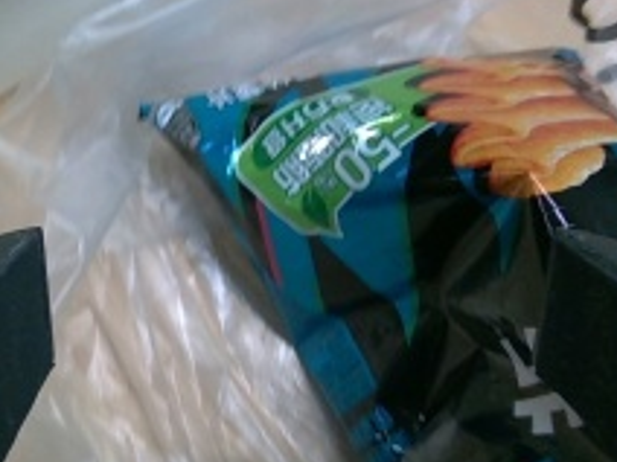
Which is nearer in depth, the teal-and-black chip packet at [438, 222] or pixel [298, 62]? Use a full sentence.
Of pixel [298, 62] and the teal-and-black chip packet at [438, 222], the one nearer the lens is the teal-and-black chip packet at [438, 222].
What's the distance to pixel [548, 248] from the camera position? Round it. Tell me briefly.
The camera sees pixel [548, 248] at a depth of 14 centimetres.
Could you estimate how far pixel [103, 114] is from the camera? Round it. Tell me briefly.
Pixel [103, 114] has a depth from the camera of 19 centimetres.
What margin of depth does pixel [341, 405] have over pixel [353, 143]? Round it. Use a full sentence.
The depth gap between pixel [353, 143] and the farther pixel [341, 405] is 4 centimetres.
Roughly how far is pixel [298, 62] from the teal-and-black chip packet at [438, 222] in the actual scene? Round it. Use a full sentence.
In the real scene, pixel [298, 62] and the teal-and-black chip packet at [438, 222] are separated by 7 centimetres, point to point.
